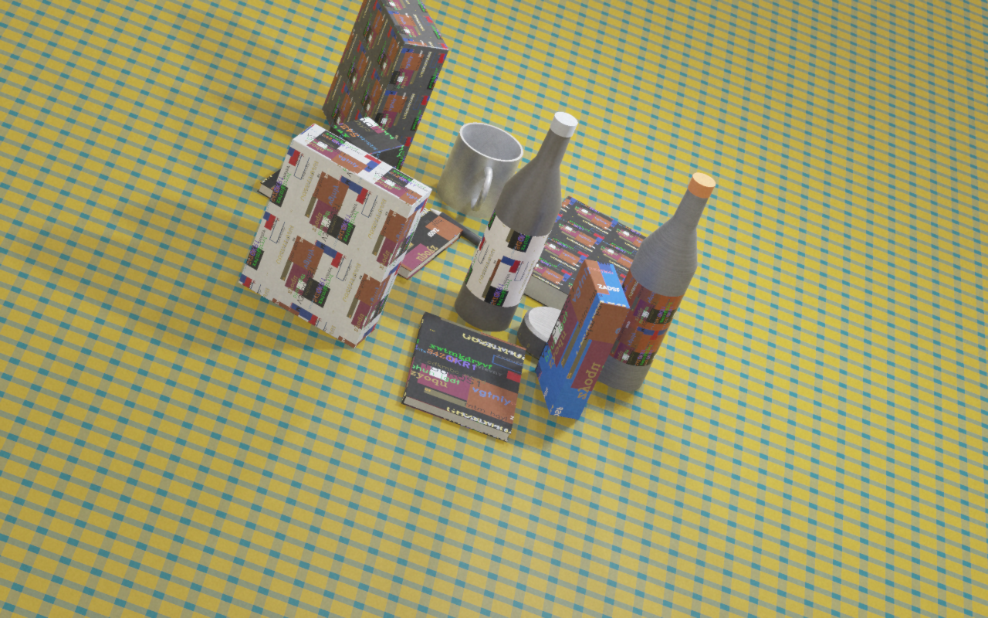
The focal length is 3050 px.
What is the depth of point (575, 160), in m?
4.311
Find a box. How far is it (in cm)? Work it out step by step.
Position in the image: (582, 339)
Edge pixels: (549, 411), (614, 268)
Span in pixels = sqrt((614 - 549)^2 + (411 - 268)^2) = 157 px
True span: about 19.4 cm
Depth = focal length * true span / span in pixels = 3050 * 19.4 / 157 = 376.9 cm
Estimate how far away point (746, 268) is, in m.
4.229
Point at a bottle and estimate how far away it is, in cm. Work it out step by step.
Position in the image: (515, 235)
Edge pixels: (494, 208), (549, 232)
Span in pixels = sqrt((549 - 494)^2 + (232 - 208)^2) = 60 px
True span: about 7.5 cm
Depth = focal length * true span / span in pixels = 3050 * 7.5 / 60 = 381.2 cm
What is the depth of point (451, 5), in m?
4.573
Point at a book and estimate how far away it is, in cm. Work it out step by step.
Position in the image: (465, 376)
Edge pixels: (412, 357), (517, 395)
Span in pixels = sqrt((517 - 412)^2 + (395 - 357)^2) = 112 px
True span: about 13.7 cm
Depth = focal length * true span / span in pixels = 3050 * 13.7 / 112 = 373.1 cm
